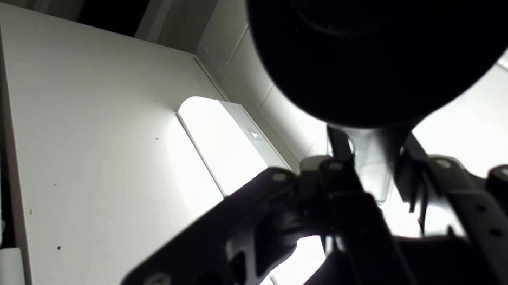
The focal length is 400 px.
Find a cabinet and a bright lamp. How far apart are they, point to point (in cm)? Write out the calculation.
Cabinet: pixel (89, 155), depth ≈ 34.0 cm
Bright lamp: pixel (218, 139), depth ≈ 44.8 cm
Offset in the image plane ≈ 9.0 cm
Depth offset = 44.8 - 34.0 = 10.8 cm
Total distance = √(offset in the image plane² + depth offset²) = √(9.0² + 10.8²) = 14.1 cm
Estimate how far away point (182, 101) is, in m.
0.51
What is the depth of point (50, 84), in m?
0.39
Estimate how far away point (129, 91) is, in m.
0.46
